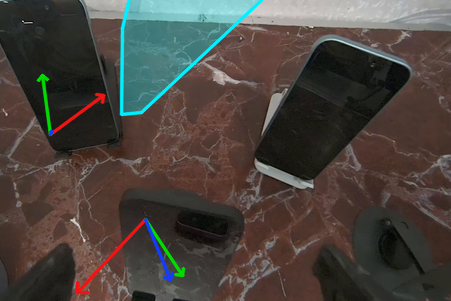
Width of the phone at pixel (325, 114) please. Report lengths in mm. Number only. 72
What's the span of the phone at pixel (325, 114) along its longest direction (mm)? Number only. 144
